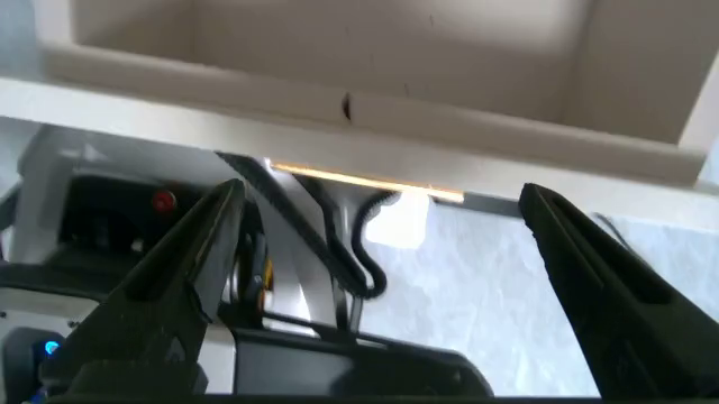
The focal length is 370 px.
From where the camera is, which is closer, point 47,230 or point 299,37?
point 299,37

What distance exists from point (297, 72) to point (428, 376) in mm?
297

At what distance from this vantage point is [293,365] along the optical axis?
317 millimetres

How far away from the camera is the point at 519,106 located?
0.33m

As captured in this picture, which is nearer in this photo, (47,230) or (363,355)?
(363,355)

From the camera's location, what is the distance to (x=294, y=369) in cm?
31.7

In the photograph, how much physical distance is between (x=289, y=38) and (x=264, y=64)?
33 millimetres

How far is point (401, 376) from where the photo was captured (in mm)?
315

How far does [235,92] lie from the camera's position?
202 mm

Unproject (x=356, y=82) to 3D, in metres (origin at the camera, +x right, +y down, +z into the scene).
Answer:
(-0.001, -0.110, 0.342)

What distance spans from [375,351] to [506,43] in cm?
30.0

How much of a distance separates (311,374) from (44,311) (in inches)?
9.68

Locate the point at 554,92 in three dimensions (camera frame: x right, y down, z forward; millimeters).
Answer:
(177, -97, 327)

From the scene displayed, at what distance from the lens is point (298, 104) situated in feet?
0.66

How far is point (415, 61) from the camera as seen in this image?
0.34 m

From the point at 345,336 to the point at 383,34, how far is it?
0.28 m

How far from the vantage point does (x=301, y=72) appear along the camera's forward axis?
0.34 metres

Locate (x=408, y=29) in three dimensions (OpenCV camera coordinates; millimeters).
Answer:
(46, -155, 333)

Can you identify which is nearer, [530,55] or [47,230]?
[530,55]

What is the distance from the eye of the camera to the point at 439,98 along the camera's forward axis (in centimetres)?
33.8

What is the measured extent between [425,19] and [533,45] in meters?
0.10
